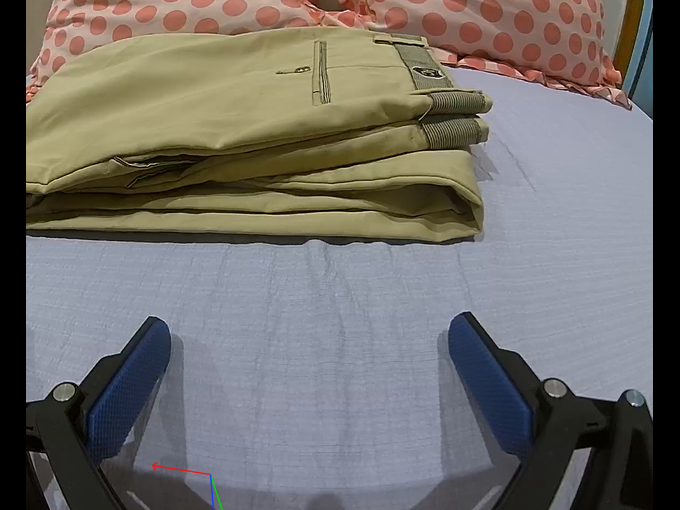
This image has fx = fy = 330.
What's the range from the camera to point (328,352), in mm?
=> Depth: 116 mm.
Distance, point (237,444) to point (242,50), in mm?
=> My estimate is 265 mm.
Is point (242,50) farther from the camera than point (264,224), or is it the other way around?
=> Probably point (242,50).
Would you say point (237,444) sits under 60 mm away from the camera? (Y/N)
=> N
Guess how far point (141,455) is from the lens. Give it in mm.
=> Point (141,455) sits about 83 mm away.
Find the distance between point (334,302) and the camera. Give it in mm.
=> 129 mm, roughly.
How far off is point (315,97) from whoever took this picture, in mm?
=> About 178 mm.
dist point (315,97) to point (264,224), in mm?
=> Looks like 87 mm.
